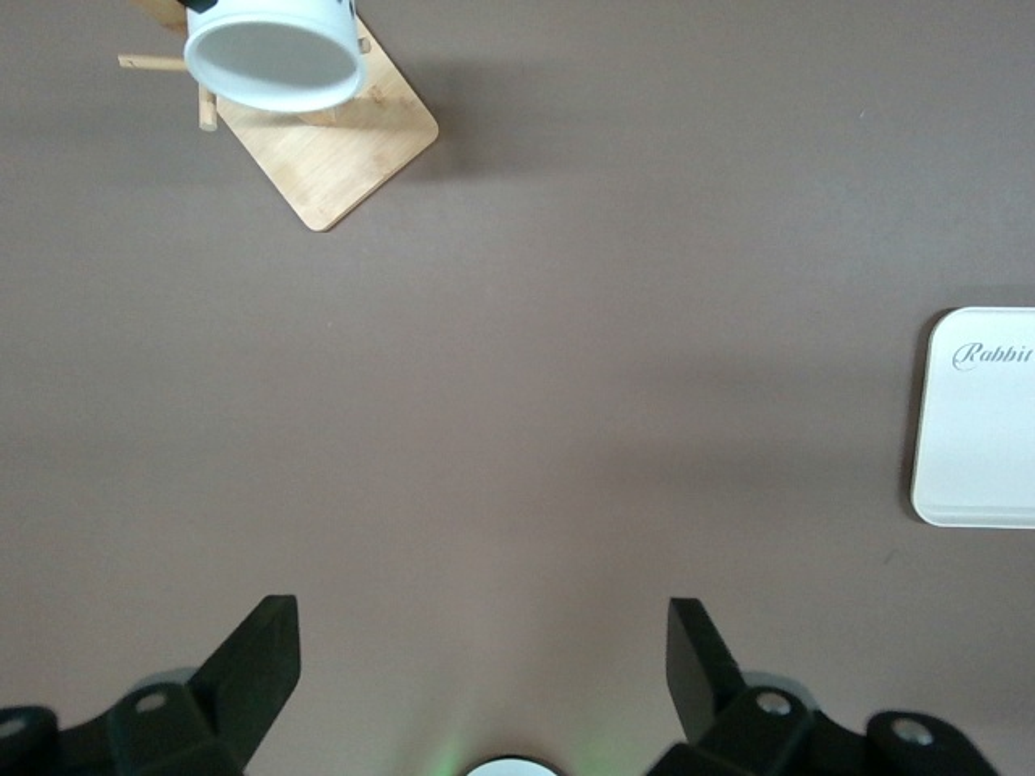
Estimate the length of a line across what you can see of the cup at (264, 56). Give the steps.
True size ≈ 9.2 cm
Edge pixels: (185, 56), (361, 56)
Size in the image = 361 - 185 = 176 px
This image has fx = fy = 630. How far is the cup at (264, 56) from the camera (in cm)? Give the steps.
Depth = focal length × true size / size in the image = 630 × 9.2 / 176 = 32.9 cm
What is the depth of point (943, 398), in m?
0.614
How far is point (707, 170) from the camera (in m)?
0.590
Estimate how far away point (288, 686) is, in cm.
14.4
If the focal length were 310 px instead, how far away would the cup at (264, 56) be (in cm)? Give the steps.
Depth = focal length × true size / size in the image = 310 × 9.2 / 176 = 16.2 cm
